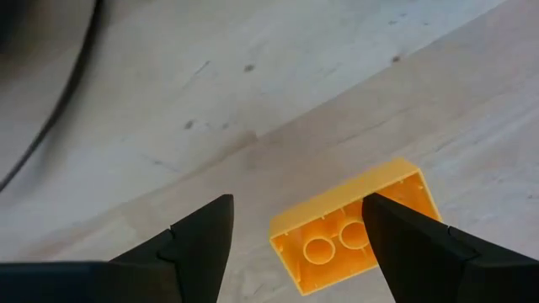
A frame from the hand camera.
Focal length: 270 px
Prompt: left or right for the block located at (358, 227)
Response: Going by the photo, right.

